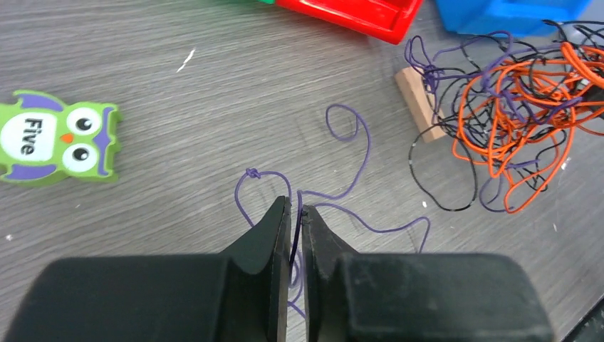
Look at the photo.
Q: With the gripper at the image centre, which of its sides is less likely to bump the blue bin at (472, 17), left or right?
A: left
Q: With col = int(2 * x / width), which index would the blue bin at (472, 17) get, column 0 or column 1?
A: column 1
